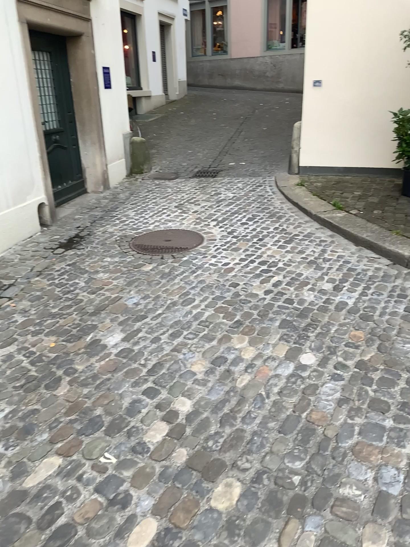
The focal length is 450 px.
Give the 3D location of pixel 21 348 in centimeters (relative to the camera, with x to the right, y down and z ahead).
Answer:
(-110, 48, 272)

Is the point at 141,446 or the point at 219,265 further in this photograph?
the point at 219,265

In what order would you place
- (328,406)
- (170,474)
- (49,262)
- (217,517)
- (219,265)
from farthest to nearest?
(49,262) > (219,265) > (328,406) > (170,474) > (217,517)

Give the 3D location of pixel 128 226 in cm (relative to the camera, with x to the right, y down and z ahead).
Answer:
(-80, -43, 476)

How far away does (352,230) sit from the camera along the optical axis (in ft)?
14.1

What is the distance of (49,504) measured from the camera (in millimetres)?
1701

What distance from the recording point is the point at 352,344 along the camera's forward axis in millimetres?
2613

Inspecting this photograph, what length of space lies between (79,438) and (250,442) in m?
0.75

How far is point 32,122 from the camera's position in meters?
4.53

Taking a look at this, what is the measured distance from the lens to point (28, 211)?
4.43m

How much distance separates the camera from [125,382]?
2.37 meters

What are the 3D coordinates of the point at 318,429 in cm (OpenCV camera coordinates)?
(50, 71, 200)

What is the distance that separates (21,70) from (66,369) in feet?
10.3

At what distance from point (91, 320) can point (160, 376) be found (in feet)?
2.65

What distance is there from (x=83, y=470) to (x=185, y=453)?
421 mm

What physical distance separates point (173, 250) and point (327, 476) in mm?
2642

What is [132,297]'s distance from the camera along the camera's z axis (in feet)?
10.8

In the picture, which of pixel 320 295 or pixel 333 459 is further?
pixel 320 295

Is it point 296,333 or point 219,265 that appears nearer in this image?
point 296,333

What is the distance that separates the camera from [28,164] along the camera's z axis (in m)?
4.46

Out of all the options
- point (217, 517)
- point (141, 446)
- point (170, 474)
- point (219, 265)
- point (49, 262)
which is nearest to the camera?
point (217, 517)

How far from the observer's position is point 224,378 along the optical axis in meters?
2.37

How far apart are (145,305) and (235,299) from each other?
2.05 ft
